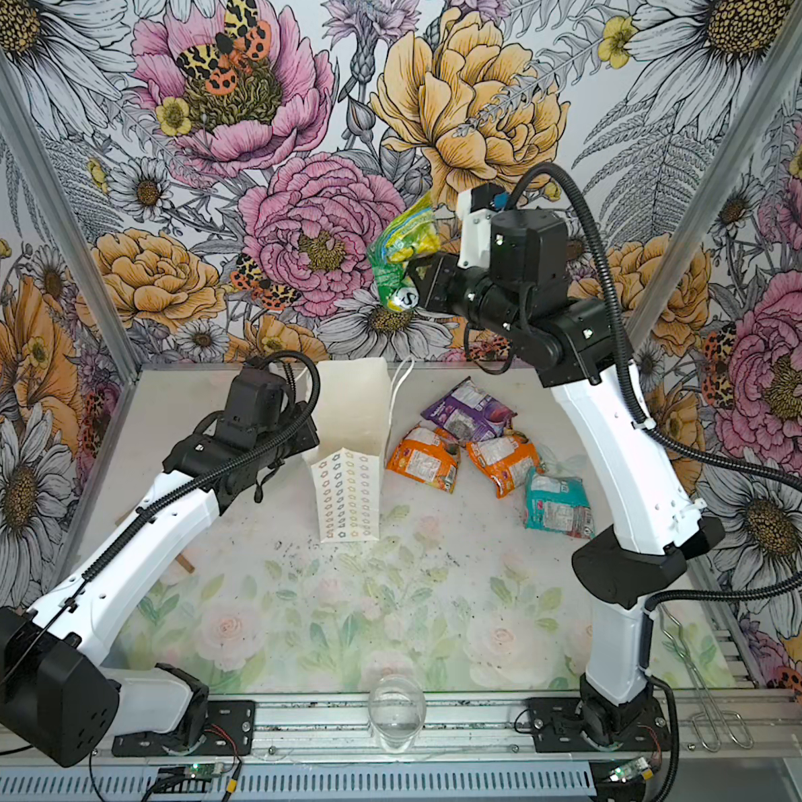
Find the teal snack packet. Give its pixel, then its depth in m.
(549, 504), 0.950 m
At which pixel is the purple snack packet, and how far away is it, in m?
(469, 413), 1.054 m
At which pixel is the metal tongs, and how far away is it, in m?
(705, 726), 0.764 m
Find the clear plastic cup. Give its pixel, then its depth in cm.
(397, 706), 78.6 cm
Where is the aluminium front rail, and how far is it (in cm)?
(700, 722), 77.2 cm
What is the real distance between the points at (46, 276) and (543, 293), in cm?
88.8
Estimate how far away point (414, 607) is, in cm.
87.8
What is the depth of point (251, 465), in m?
0.567
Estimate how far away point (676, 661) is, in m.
0.821
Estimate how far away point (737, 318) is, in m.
0.898
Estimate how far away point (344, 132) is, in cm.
87.6
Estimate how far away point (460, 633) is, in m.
0.843
